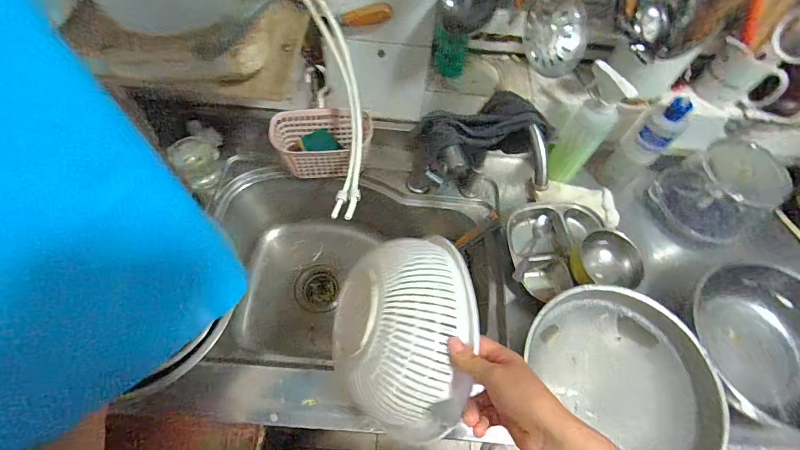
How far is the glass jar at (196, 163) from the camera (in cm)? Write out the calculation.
Edges: (193, 136), (193, 191)
Actual size ≈ 10.3 cm
Size in pixels = 191 − 136 = 55 px
Focal length ≈ 390 px
Distance from the camera = focal length × actual size / size in pixels = 390 × 10.3 / 55 = 73.0 cm
